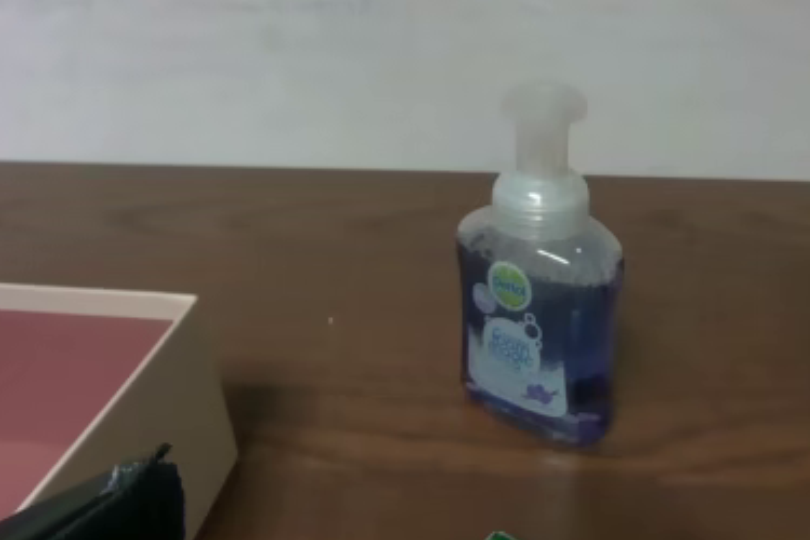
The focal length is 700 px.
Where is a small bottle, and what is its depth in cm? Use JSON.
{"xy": [541, 255], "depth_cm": 29.3}
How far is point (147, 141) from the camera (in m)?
0.619
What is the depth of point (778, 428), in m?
0.350
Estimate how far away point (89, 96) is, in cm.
60.1
